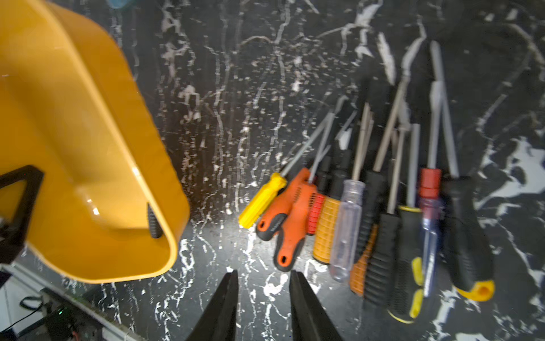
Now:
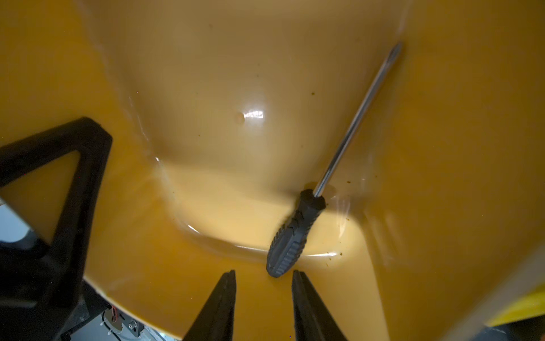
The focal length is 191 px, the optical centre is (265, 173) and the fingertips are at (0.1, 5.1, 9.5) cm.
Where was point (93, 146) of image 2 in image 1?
[34, 177]
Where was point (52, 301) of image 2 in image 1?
[10, 242]
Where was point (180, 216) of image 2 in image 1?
[98, 218]
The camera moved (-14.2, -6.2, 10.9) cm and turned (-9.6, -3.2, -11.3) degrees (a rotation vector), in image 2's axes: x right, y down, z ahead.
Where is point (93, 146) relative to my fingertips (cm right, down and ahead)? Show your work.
Same point in image 1: (34, 177)
Lens distortion: small
Corrected for the turn = (34, 177) rotated by (9.6, 3.2, 11.3) degrees = (59, 103)
Parallax in y = 103 - 146 = -43 px
Pixels from centre = 103 - 173 = -70 px
Depth = (focal length * move down - pixels from centre * move ahead) / parallax = (191 * (-6.2) - (-70) * 10.9) / (-43) = (-1184.2 - (-763)) / (-43) = -421.2 / (-43) = 9.8 cm
Right of the camera = (x - centre x) * depth / focal length = (93 - 265) * 9.8 / 191 = -8.8 cm
Down from the camera = (y - centre y) * depth / focal length = (146 - 173) * 9.8 / 191 = -1.4 cm
From the fingertips = (right, down, depth) - fingertips = (-8.8, -1.4, 9.8) - (0.1, 5.1, 9.5) = (-8.9, -6.5, 0.3) cm
Between the fingers? no
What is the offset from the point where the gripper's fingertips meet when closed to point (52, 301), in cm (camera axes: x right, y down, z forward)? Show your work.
Same point in image 1: (10, 242)
Lens distortion: small
Corrected for the turn = (10, 242) rotated by (9.6, 3.2, 11.3) degrees = (38, 160)
Parallax in y = 160 - 301 = -141 px
Pixels from centre = 160 - 173 = -13 px
Depth = (focal length * move down - pixels from centre * move ahead) / parallax = (191 * (-6.2) - (-13) * 10.9) / (-141) = (-1184.2 - (-141.7)) / (-141) = -1042.5 / (-141) = 7.4 cm
Right of the camera ≈ -8.3 cm
Down from the camera ≈ 4.7 cm
From the fingertips = (right, down, depth) - fingertips = (-8.3, 4.7, 7.4) - (0.1, 5.1, 9.5) = (-8.4, -0.4, -2.1) cm
Between the fingers? no
